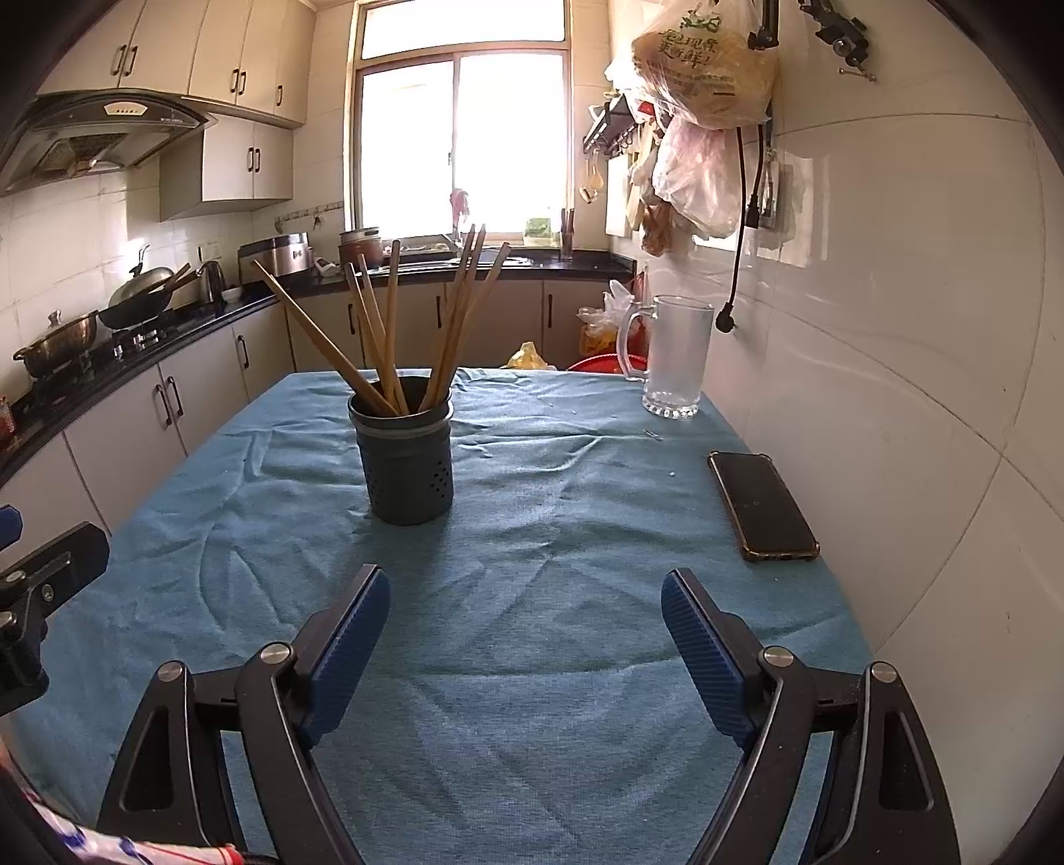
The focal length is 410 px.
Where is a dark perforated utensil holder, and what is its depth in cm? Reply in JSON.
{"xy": [404, 452], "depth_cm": 28.8}
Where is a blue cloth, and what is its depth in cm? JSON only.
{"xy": [526, 716], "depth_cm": 19.2}
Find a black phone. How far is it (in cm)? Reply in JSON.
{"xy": [770, 523], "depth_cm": 31.5}
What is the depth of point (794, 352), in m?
0.48
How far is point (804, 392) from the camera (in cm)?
46.9
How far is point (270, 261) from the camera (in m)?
1.30
